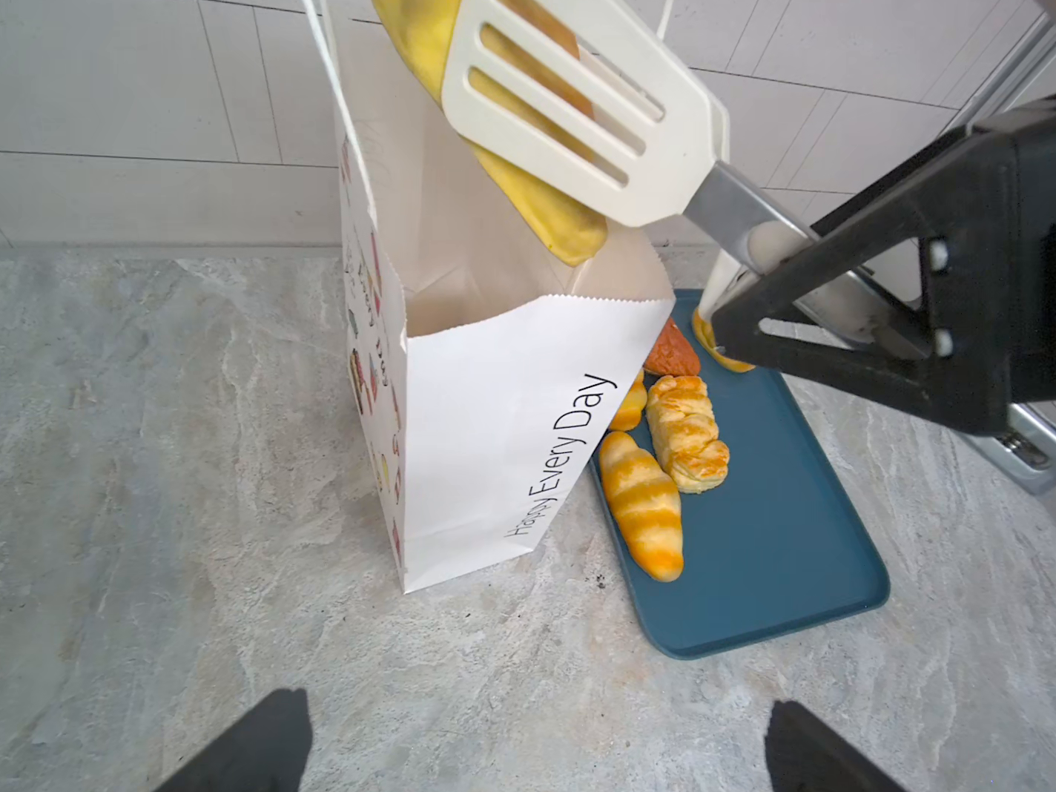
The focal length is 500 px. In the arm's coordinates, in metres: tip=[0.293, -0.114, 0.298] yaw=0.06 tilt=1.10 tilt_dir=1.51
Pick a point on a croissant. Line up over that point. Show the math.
Croissant: pixel (641, 495)
Spot straight below the gripper: (431, 782)
Offset right in the image ~ 0.155 m
Offset up in the image ~ 0.194 m
Image right, in the arm's axes = (cos(yaw), sin(yaw)) = (cos(0.06), sin(0.06)) = (0.998, 0.060)
Image up, in the arm's axes = (-sin(yaw), cos(yaw)) = (-0.060, 0.998)
Move = offset right * image right + offset up * image up = 0.155 * (0.998, 0.060) + 0.194 * (-0.060, 0.998) = (0.143, 0.203) m
Target = tip + move = (0.293, -0.114) + (0.143, 0.203) = (0.436, 0.089) m
Distance to move = sqrt(0.143**2 + 0.203**2) = 0.248 m
Lined up before the move (within 0.02 m)? 0.248 >= 0.02, so no
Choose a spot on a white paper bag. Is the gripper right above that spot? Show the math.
White paper bag: pixel (502, 342)
Spot straight below the gripper: (431, 782)
Offset right in the image ~ -0.006 m (as if seen from straight overhead; perspective puts the point's pixel right of the landing spot)
Offset up in the image ~ 0.118 m
Image right, in the arm's axes = (cos(yaw), sin(yaw)) = (cos(0.06), sin(0.06)) = (0.998, 0.060)
Image up, in the arm's axes = (-sin(yaw), cos(yaw)) = (-0.060, 0.998)
Move = offset right * image right + offset up * image up = -0.006 * (0.998, 0.060) + 0.118 * (-0.060, 0.998) = (-0.013, 0.117) m
Target = tip + move = (0.293, -0.114) + (-0.013, 0.117) = (0.280, 0.003) m
Distance to move = sqrt((-0.013)**2 + 0.117**2) = 0.118 m
Lined up (within 0.02 m)? 0.118 >= 0.02, so no
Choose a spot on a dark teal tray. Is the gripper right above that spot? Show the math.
Dark teal tray: pixel (784, 569)
Spot straight below the gripper: (431, 782)
Offset right in the image ~ 0.309 m
Offset up in the image ~ 0.156 m
Image right, in the arm's axes = (cos(yaw), sin(yaw)) = (cos(0.06), sin(0.06)) = (0.998, 0.060)
Image up, in the arm's axes = (-sin(yaw), cos(yaw)) = (-0.060, 0.998)
Move = offset right * image right + offset up * image up = 0.309 * (0.998, 0.060) + 0.156 * (-0.060, 0.998) = (0.299, 0.174) m
Target = tip + move = (0.293, -0.114) + (0.299, 0.174) = (0.592, 0.060) m
Distance to move = sqrt(0.299**2 + 0.174**2) = 0.346 m
Lined up (within 0.02 m)? 0.346 >= 0.02, so no
